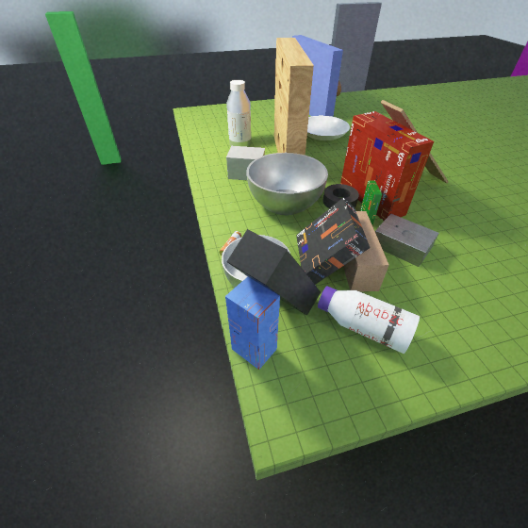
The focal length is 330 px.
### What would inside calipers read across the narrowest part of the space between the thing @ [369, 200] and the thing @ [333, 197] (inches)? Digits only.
0.5

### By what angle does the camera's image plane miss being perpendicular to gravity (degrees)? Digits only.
45

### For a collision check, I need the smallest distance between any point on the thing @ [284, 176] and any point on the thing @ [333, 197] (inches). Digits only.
0.5

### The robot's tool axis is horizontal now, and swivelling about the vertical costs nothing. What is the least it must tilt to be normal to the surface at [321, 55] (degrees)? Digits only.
0

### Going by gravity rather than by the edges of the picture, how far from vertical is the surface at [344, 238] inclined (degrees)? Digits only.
42

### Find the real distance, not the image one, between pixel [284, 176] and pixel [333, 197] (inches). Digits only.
4.2

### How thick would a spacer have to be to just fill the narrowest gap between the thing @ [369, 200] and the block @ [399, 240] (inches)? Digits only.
0.8

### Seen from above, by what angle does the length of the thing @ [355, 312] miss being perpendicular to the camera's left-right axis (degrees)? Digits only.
60

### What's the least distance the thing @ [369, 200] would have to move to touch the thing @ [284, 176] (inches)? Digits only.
2.6

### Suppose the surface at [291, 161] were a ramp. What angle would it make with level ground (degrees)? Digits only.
81

